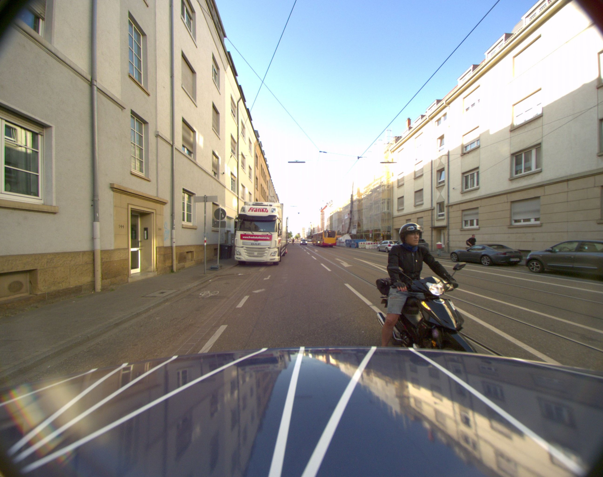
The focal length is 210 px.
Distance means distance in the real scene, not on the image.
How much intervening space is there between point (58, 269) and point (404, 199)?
100ft

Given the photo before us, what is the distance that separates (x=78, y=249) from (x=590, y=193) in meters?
20.6

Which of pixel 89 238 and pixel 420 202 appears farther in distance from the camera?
pixel 420 202

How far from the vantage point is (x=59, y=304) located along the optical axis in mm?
4741

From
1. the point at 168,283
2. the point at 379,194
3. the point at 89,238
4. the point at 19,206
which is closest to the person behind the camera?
the point at 19,206

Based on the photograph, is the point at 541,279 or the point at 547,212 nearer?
the point at 541,279

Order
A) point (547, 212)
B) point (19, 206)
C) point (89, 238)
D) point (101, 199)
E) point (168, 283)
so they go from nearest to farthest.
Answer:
point (19, 206)
point (89, 238)
point (101, 199)
point (168, 283)
point (547, 212)

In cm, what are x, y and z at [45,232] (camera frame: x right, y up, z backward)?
(-547, 18, -450)

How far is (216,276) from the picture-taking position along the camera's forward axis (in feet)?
29.3

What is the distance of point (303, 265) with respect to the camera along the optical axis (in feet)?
43.0

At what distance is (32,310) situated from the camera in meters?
4.25

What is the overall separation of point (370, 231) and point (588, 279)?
2633cm

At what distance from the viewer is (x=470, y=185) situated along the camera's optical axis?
703 inches

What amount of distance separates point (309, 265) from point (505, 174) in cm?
1511

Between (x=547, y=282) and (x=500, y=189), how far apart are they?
9.85 meters

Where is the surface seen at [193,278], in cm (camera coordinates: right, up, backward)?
(-428, -149, -831)

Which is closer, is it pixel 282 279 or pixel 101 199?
pixel 101 199

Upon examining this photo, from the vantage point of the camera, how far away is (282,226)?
1384cm

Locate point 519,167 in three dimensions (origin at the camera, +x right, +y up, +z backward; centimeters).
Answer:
(1426, 480, -1394)

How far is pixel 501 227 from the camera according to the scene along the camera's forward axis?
49.4 ft

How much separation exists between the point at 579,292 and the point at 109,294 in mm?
13941

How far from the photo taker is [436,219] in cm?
2194

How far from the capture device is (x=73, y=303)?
16.5 feet
